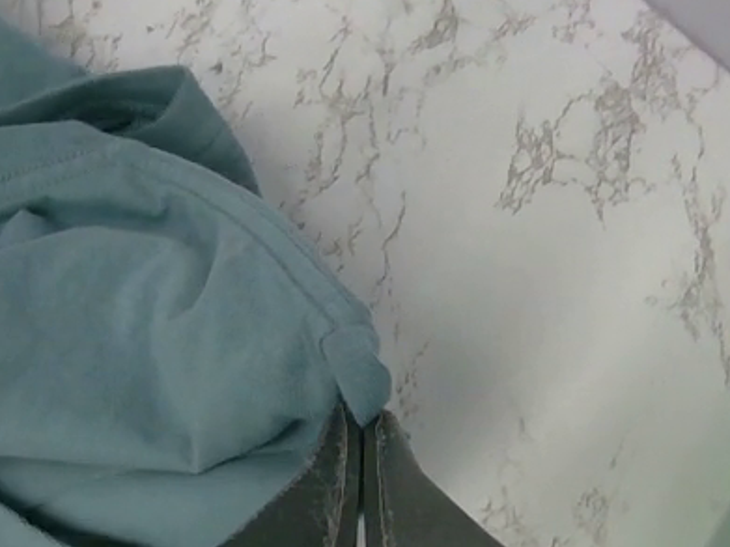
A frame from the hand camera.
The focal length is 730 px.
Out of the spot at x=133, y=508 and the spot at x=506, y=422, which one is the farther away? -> The spot at x=506, y=422.
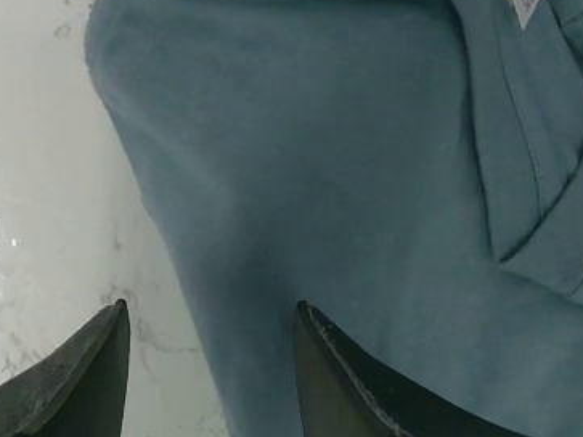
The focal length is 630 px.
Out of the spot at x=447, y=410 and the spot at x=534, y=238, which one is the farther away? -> The spot at x=534, y=238.
